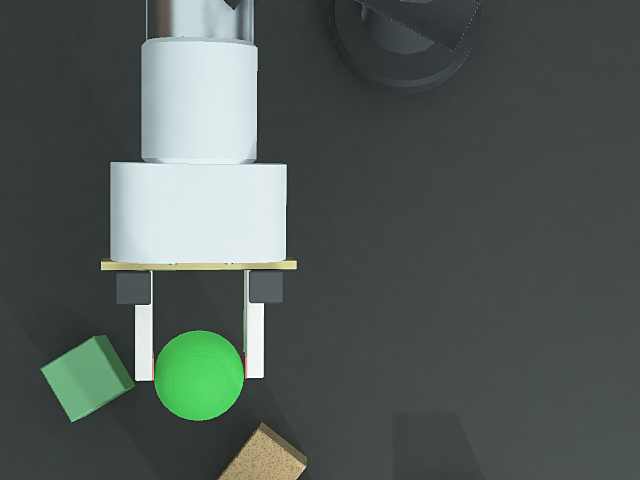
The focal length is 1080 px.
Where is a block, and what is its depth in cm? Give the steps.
Position in the image: (87, 377)
Endpoints: (56, 395), (119, 358)
Size in pixels = √((119 - 56)² + (395 - 358)²) = 73 px
True size ≈ 5.4 cm
Depth = focal length × true size / size in pixels = 1080 × 5.4 / 73 = 79.9 cm
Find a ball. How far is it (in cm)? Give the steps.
Position in the image: (198, 375)
Endpoints: (167, 407), (230, 344)
Size in pixels = √((230 - 167)² + (407 - 344)²) = 89 px
True size ≈ 5.5 cm
Depth = focal length × true size / size in pixels = 1080 × 5.5 / 89 = 66.7 cm
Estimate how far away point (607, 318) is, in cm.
81.4
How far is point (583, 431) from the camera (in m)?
0.81
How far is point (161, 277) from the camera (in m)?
0.82
